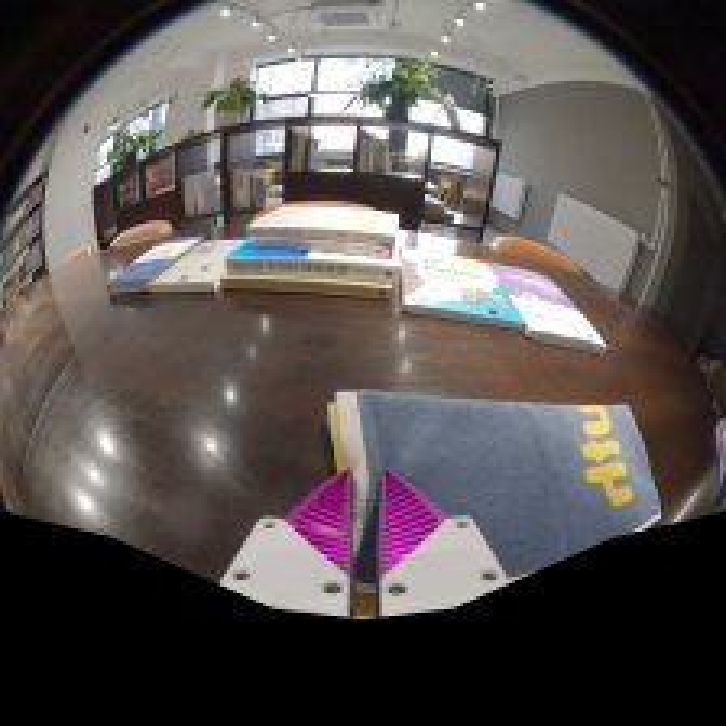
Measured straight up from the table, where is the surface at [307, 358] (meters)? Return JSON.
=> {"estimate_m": 0.000}
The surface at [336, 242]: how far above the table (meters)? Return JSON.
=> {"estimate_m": 0.061}
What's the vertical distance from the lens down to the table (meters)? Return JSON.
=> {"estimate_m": 0.188}
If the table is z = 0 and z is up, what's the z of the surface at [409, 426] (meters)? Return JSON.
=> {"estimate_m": 0.020}
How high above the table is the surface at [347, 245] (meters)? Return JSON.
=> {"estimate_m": 0.059}
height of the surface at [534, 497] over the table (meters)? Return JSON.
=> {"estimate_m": 0.018}
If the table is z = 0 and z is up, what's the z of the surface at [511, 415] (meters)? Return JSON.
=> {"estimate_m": 0.019}
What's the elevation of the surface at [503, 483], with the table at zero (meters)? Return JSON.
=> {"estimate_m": 0.018}
